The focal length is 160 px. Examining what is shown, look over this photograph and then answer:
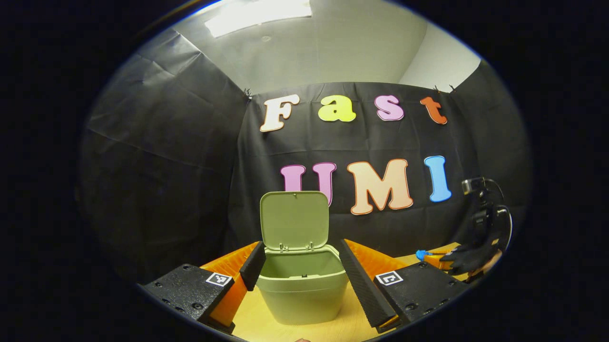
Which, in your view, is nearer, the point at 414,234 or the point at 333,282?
the point at 333,282

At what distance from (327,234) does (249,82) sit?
180.1 centimetres

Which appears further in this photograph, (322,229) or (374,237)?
(374,237)

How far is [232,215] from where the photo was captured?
0.840 meters

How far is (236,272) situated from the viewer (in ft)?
0.257

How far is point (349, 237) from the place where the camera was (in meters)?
0.694

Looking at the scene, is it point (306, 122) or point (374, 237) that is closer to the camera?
point (374, 237)

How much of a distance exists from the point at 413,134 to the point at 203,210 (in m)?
1.260

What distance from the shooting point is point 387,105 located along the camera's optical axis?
80.0cm

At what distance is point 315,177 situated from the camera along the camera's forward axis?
0.795m

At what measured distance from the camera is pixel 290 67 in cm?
137.9

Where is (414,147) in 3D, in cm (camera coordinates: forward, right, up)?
(69.7, 63.2, 16.7)

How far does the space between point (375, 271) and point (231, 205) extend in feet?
3.055

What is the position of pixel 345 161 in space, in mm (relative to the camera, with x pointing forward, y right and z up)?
(777, 216, 70)

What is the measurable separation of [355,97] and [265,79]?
3.486 ft

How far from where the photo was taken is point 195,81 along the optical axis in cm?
48.3

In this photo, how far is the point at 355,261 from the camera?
0.312 feet

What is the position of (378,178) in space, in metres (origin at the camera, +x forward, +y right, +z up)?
(0.713, 0.383, -0.031)

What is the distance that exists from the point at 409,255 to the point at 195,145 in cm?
130.2

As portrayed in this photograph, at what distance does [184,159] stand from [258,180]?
464mm

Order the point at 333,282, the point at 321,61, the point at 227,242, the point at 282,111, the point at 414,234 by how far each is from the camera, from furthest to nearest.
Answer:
the point at 321,61 → the point at 282,111 → the point at 227,242 → the point at 414,234 → the point at 333,282

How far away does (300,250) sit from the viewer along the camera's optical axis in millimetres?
391

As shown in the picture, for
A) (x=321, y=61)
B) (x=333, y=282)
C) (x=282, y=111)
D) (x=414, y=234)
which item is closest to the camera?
(x=333, y=282)
